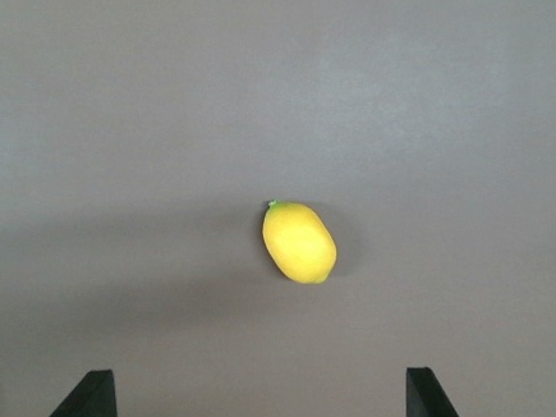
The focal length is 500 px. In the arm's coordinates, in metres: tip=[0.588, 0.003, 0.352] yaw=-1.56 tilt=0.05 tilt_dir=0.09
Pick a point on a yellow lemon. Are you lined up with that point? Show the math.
Yellow lemon: at (298, 241)
Where the gripper would land: (281, 233)
Error right in the picture ~ 0.016 m
Error up in the picture ~ -0.007 m
Picture right, in the arm's axes = (cos(yaw), sin(yaw)) = (cos(-1.56), sin(-1.56)) = (0.011, -1.000)
Picture up, in the arm's axes = (-sin(yaw), cos(yaw)) = (1.000, 0.011)
Move = error right * picture right + error up * picture up = 0.016 * (0.011, -1.000) + (-0.007) * (1.000, 0.011) = (-0.007, -0.016) m
New position = tip + move = (0.588, 0.003) + (-0.007, -0.016) = (0.581, -0.013) m
Distance to move = sqrt((-0.007)**2 + (-0.016)**2) = 0.017 m
Lined up (within 0.02 m)? 0.017 < 0.02, so yes
